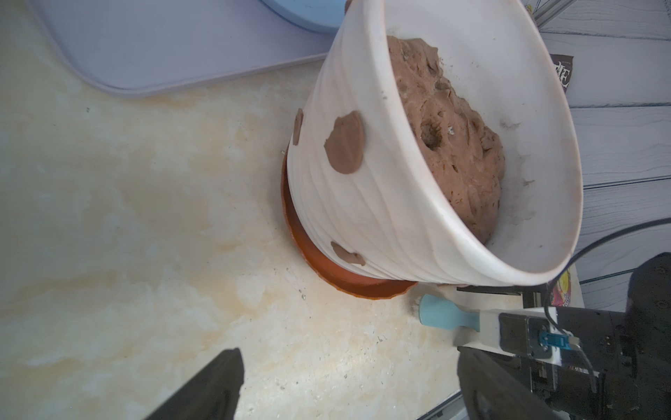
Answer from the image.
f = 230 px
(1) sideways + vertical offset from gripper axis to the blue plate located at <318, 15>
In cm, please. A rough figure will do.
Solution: 3 cm left, then 17 cm up
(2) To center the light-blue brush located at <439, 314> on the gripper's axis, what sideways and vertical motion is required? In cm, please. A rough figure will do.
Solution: 12 cm right, then 15 cm down
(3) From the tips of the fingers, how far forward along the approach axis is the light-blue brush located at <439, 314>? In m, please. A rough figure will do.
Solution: 0.15 m
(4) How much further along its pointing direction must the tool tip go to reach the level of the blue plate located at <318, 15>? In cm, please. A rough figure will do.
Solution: 29 cm
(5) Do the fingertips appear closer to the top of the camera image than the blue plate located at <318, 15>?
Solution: no
